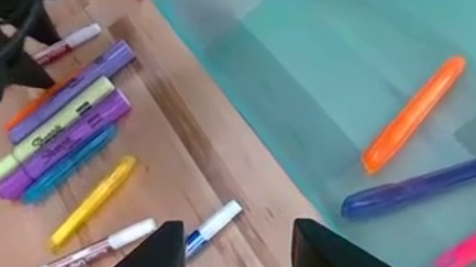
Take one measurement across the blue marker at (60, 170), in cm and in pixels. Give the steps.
True size ≈ 8.7 cm
Opposite edges: (25, 202), (112, 126)
Size in pixels = sqrt((112 - 25)^2 + (202 - 126)^2) = 116 px
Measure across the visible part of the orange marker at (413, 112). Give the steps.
True size ≈ 8.9 cm
Opposite edges: (365, 168), (462, 58)
Size in pixels = sqrt((462 - 365)^2 + (168 - 58)^2) = 147 px
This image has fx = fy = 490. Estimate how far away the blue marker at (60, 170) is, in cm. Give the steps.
Depth = focal length * true size / size in pixels = 490 * 8.7 / 116 = 36.8 cm
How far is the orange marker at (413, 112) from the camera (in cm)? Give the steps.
Depth = focal length * true size / size in pixels = 490 * 8.9 / 147 = 29.7 cm
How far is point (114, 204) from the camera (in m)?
0.344
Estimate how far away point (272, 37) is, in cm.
35.3
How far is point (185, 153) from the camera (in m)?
0.340
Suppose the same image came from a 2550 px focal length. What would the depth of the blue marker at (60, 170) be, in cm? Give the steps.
Depth = focal length * true size / size in pixels = 2550 * 8.7 / 116 = 191.2 cm
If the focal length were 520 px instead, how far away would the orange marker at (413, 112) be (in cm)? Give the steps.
Depth = focal length * true size / size in pixels = 520 * 8.9 / 147 = 31.5 cm
